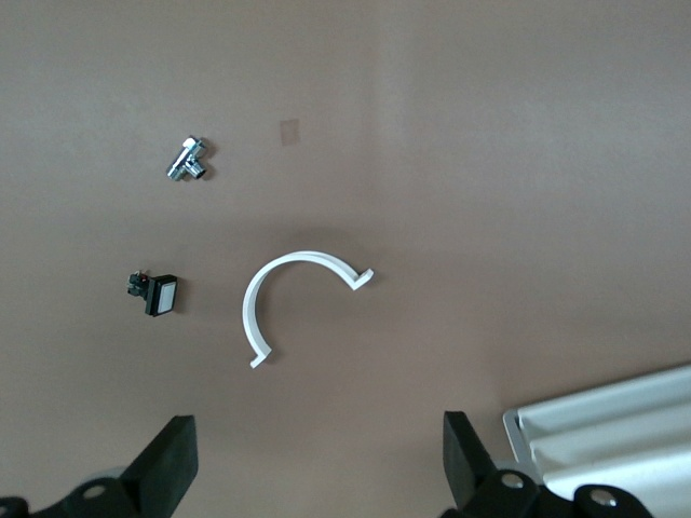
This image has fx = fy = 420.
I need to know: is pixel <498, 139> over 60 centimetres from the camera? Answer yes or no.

No.

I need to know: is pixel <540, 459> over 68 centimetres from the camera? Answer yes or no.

No.

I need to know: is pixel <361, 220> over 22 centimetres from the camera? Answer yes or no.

Yes.

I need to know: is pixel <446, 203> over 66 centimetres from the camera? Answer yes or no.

No.

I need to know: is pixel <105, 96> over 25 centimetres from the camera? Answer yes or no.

Yes.

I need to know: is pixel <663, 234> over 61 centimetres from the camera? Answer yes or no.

No.

